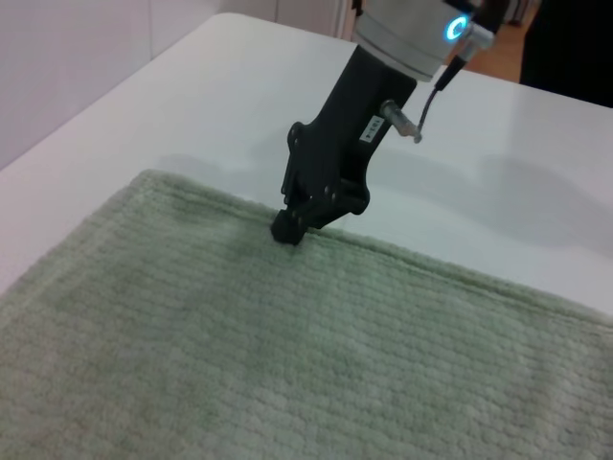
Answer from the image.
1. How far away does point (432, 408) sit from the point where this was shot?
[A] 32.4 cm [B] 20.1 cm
[A] 32.4 cm
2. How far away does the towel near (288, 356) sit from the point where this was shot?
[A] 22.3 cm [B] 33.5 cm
[B] 33.5 cm
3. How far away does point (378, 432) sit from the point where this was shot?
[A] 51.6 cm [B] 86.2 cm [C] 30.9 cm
[C] 30.9 cm
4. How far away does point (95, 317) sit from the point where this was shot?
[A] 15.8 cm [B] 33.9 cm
[B] 33.9 cm
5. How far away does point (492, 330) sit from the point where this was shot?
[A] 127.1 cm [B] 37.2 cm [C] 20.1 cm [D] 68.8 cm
[B] 37.2 cm
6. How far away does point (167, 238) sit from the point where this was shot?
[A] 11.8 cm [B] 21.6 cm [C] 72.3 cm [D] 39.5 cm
[D] 39.5 cm
